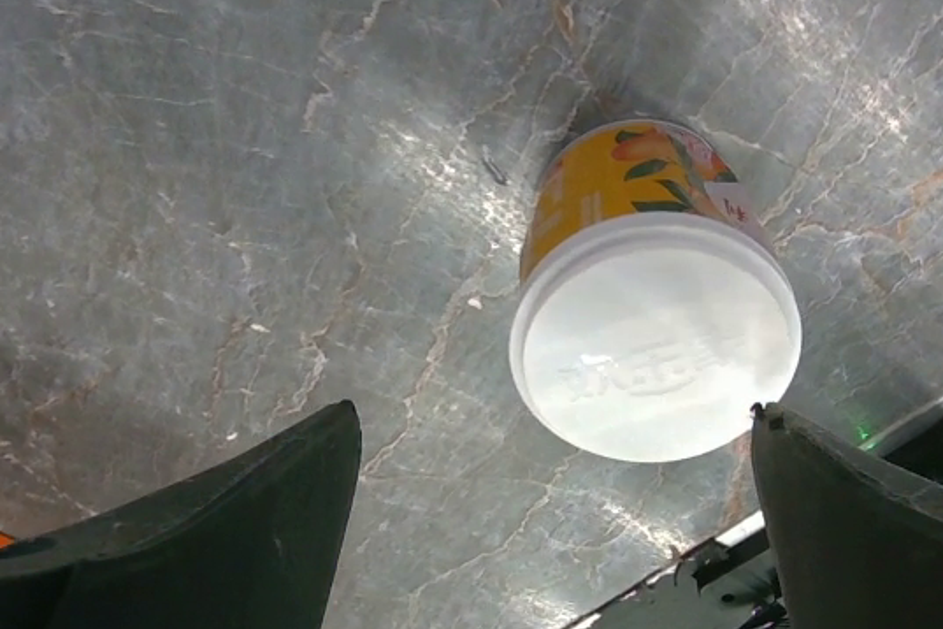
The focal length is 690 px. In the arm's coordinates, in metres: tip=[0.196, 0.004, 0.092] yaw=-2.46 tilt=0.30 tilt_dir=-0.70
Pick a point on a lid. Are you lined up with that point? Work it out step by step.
Lid: pixel (654, 357)
Spot straight below the gripper: (556, 393)
Offset right in the picture ~ 0.022 m
Offset up in the picture ~ 0.011 m
Picture right, in the arm's axes = (cos(yaw), sin(yaw)) = (cos(-2.46), sin(-2.46)) = (-0.777, -0.630)
Picture up, in the arm's axes = (-sin(yaw), cos(yaw)) = (0.630, -0.777)
Move = offset right * picture right + offset up * picture up = 0.022 * (-0.777, -0.630) + 0.011 * (0.630, -0.777) = (-0.010, -0.022) m
Goal = tip + move = (0.196, 0.004) + (-0.010, -0.022) = (0.186, -0.018) m
Distance to move = sqrt((-0.010)**2 + (-0.022)**2) = 0.024 m
Lined up (within 0.02 m)? 0.024 >= 0.02, so no
